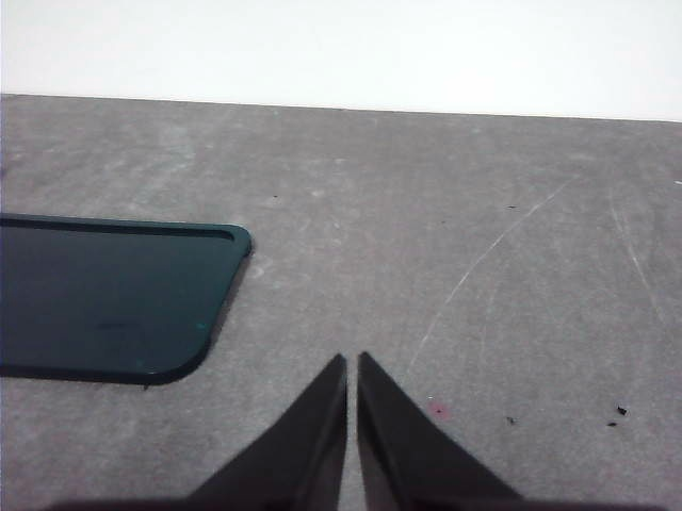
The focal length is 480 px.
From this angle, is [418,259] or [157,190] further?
[157,190]

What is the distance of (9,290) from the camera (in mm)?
324

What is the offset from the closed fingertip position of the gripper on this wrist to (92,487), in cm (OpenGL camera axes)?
(-11.5, -7.4, -9.1)

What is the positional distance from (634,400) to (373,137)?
42.0 centimetres

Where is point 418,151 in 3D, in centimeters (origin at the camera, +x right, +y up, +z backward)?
(8.0, 12.0, -56.1)

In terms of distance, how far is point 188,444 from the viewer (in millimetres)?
233

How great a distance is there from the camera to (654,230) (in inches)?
16.59

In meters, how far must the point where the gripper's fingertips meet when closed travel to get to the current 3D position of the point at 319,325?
0.186

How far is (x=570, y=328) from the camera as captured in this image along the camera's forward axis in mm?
311

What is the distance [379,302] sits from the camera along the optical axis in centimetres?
32.7

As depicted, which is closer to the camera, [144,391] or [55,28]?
[144,391]

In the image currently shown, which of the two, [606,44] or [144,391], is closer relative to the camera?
[144,391]

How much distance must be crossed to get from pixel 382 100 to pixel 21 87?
0.514m

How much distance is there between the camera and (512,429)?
0.245 metres

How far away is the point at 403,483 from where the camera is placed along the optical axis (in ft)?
0.227

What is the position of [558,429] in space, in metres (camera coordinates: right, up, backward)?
(0.107, -0.089, -0.246)

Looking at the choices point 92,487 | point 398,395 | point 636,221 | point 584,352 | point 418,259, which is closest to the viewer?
point 398,395

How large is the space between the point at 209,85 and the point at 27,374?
0.509 m

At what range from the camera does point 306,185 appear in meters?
0.478

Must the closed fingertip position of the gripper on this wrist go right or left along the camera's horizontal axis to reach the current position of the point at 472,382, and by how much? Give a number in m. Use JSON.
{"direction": "right", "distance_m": 0.068}

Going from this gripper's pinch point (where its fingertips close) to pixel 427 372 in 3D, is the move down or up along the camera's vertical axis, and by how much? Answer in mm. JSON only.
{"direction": "down", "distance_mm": 38}

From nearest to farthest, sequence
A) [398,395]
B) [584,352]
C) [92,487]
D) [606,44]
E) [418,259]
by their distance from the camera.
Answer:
[398,395], [92,487], [584,352], [418,259], [606,44]

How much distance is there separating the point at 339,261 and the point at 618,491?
0.733ft

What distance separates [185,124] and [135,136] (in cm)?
6.7

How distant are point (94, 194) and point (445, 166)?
35.4 centimetres

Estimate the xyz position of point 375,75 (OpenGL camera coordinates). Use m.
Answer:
(0.036, 0.244, -0.655)

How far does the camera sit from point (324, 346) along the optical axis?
291 mm
